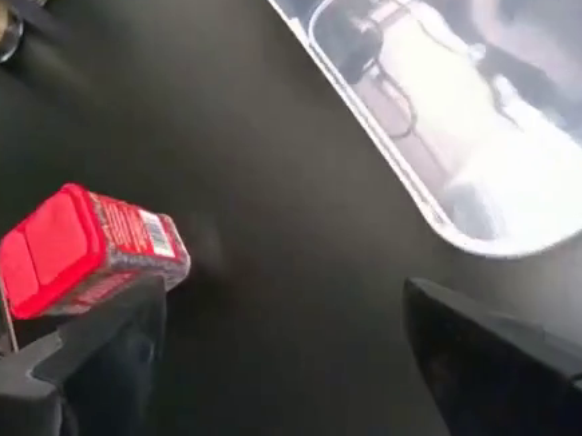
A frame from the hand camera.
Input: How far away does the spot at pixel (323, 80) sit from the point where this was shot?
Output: around 257mm
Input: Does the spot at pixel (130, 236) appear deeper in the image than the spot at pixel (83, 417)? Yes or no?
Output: yes
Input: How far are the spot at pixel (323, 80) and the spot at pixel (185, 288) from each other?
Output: around 150mm
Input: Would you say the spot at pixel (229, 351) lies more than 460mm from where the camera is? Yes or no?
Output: no
